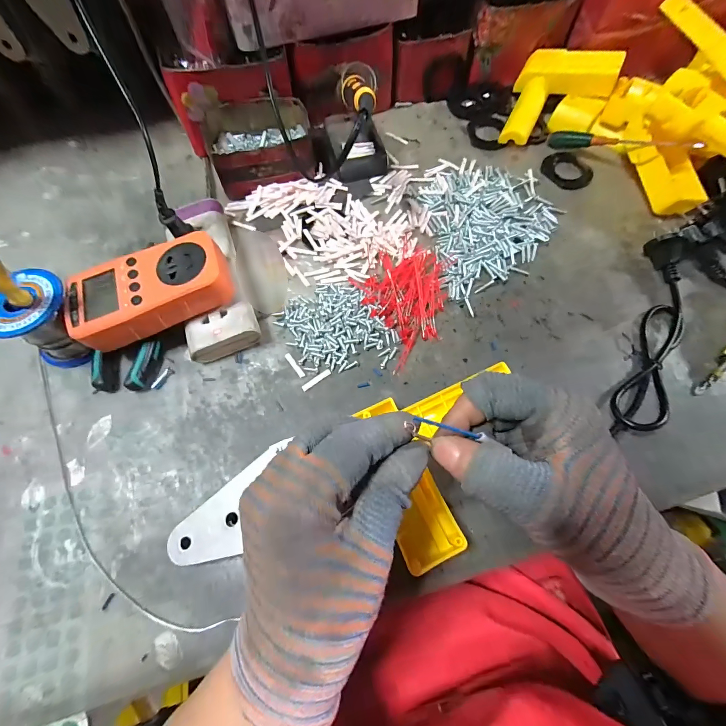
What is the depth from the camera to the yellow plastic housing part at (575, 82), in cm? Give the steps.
Edges: (500, 132), (624, 60)
True size parallel to the image plane ≈ 17.5 cm
Size in pixels = √((624 - 500)² + (132 - 60)²) = 143 px
Focal length ≈ 330 px
Distance = focal length · true size / size in pixels = 330 · 17.5 / 143 = 40.4 cm
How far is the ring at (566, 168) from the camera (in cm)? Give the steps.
Edges: (547, 155), (587, 186)
True size parallel to the image plane ≈ 6.0 cm
Size in pixels = √((587 - 547)² + (186 - 155)²) = 51 px
Distance = focal length · true size / size in pixels = 330 · 6.0 / 51 = 38.8 cm
